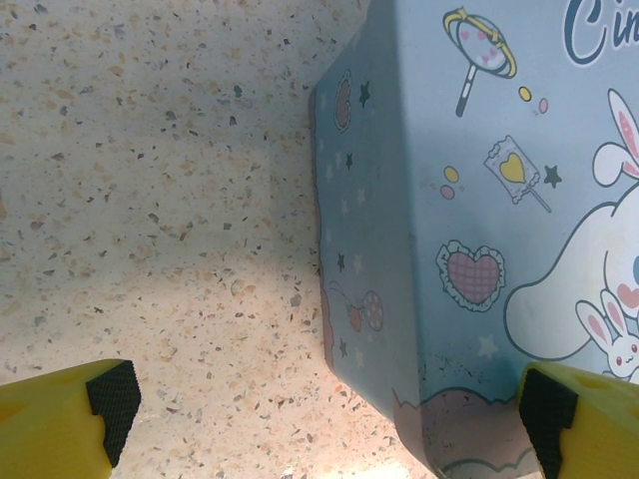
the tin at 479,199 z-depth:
3.5 in
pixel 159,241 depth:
5.4 in
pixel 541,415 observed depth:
3.3 in
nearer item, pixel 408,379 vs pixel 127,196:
Pixel 408,379
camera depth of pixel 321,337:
6.1 in
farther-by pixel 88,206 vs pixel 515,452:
1.6 in
